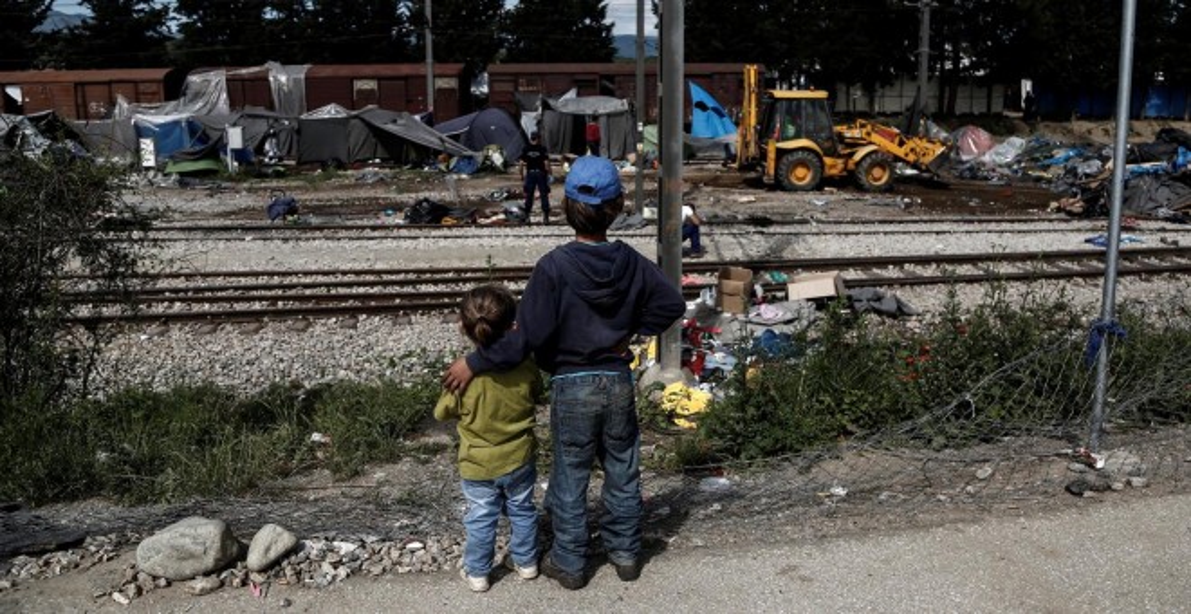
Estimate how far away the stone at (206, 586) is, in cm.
434.4
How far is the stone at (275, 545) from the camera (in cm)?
450.4
